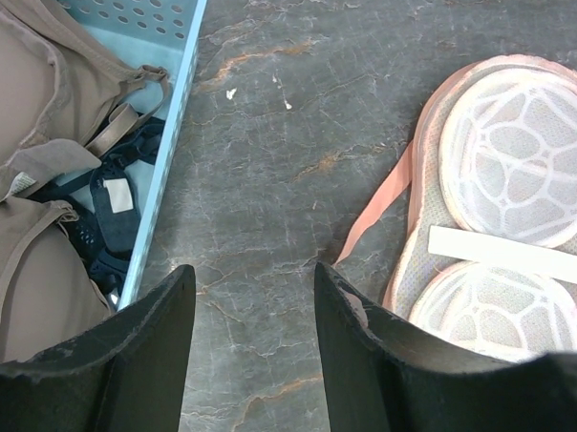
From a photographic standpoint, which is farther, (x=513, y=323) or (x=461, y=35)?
(x=461, y=35)

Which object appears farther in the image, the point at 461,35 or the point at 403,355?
the point at 461,35

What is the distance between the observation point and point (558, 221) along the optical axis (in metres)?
0.35

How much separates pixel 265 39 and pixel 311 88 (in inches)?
2.23

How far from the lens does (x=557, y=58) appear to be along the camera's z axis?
39.2 cm

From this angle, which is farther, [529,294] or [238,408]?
[529,294]

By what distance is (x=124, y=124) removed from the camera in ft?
0.93

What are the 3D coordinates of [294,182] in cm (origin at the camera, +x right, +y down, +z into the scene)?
(0.4, -2.7, 33.7)

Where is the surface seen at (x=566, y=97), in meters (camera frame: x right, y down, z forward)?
(0.229, -0.098, 0.358)

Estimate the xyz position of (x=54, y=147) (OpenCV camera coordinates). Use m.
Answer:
(-0.146, -0.043, 0.248)

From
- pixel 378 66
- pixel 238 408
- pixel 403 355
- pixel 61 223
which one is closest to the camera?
pixel 403 355

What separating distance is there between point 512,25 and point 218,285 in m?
0.35

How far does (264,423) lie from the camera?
0.31 m

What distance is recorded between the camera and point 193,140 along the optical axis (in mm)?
326

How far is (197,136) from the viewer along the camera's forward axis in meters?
0.33

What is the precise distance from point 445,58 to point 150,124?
10.23 inches

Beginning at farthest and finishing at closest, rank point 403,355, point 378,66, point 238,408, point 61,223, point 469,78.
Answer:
point 378,66
point 469,78
point 238,408
point 61,223
point 403,355

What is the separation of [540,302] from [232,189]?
0.26 metres

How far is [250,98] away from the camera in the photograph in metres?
0.34

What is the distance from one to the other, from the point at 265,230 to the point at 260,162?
0.180ft

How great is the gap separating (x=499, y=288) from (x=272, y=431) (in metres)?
0.21

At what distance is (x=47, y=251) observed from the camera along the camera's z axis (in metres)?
0.25

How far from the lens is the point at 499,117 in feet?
1.18
